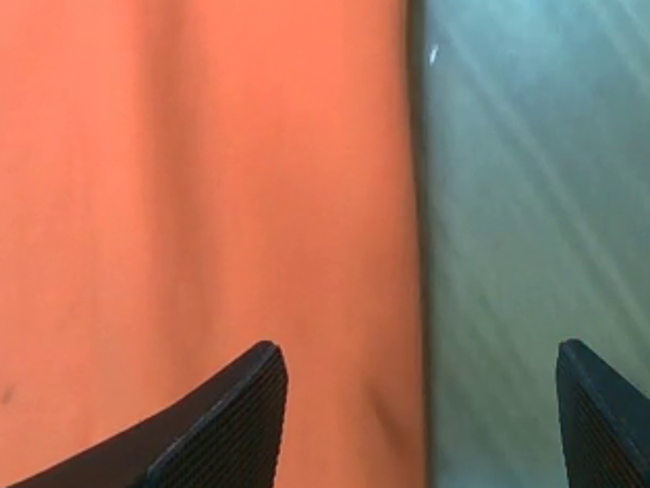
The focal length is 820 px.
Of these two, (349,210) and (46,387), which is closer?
(349,210)

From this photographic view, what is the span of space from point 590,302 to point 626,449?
8.0cm

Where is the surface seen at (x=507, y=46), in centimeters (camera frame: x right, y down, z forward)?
(3.8, -4.1, 16.8)

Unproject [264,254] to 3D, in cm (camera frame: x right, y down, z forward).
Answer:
(-1.3, 0.2, 18.5)

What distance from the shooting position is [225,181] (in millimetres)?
187

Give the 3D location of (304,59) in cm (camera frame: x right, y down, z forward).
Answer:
(-0.4, -3.9, 17.8)

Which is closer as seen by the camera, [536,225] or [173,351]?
[536,225]

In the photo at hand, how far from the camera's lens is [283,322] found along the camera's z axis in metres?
0.185

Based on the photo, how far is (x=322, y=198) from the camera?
0.588 ft

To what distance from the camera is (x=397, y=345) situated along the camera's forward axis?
178 mm

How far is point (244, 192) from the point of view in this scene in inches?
7.31

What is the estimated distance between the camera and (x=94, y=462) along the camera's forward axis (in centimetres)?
9.7

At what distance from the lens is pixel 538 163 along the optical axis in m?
0.168

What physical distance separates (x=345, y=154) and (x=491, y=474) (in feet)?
0.251

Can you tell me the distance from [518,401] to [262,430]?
6.4 cm

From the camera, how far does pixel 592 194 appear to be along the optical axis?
164mm

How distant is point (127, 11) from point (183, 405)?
113 millimetres

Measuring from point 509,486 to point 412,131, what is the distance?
0.080 meters

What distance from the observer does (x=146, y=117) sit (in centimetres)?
19.5

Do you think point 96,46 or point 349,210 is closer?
point 349,210

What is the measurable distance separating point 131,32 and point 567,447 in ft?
0.440
